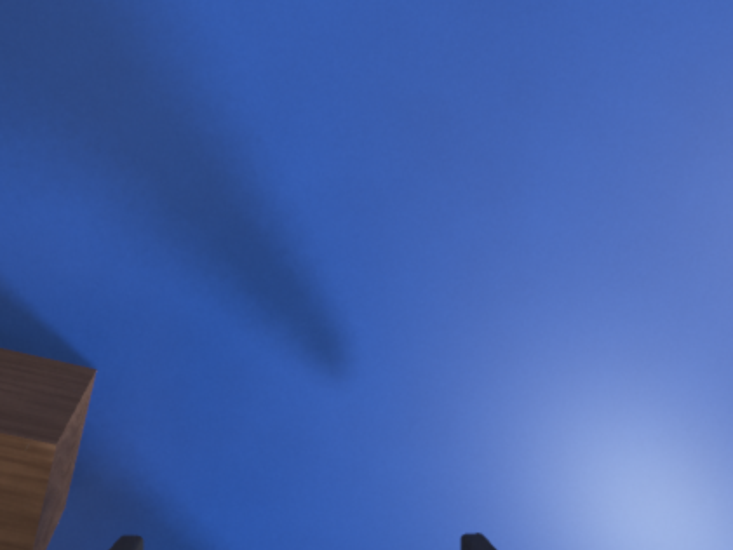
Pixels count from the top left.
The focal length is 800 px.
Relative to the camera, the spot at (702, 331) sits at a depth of 166 mm.
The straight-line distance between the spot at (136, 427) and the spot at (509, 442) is 75 mm.
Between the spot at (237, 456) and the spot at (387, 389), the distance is 33 mm.
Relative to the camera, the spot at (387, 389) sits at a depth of 161 mm.
